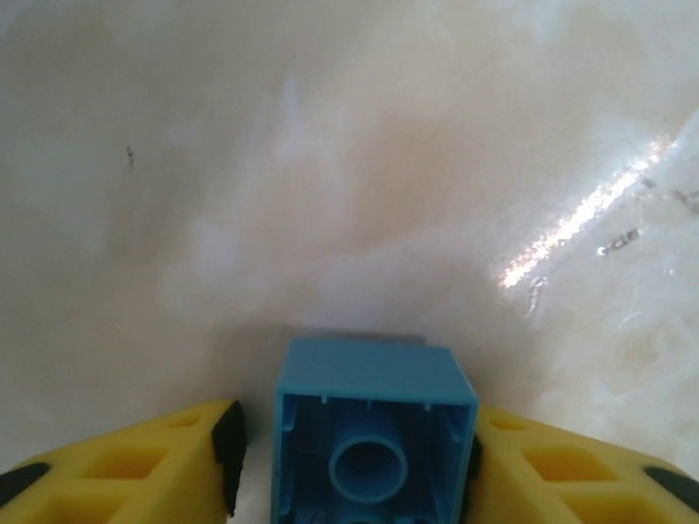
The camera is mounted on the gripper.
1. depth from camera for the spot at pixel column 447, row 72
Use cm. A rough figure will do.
8cm or so.
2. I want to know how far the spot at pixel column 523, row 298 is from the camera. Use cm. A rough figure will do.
The spot at pixel column 523, row 298 sits about 9cm away.
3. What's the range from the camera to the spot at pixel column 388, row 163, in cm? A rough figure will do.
The camera is 8cm from the spot at pixel column 388, row 163.
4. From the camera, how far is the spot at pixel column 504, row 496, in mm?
Somewhere near 65mm.
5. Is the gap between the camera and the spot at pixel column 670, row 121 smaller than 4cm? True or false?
false
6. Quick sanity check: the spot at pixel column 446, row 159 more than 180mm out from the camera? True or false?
false
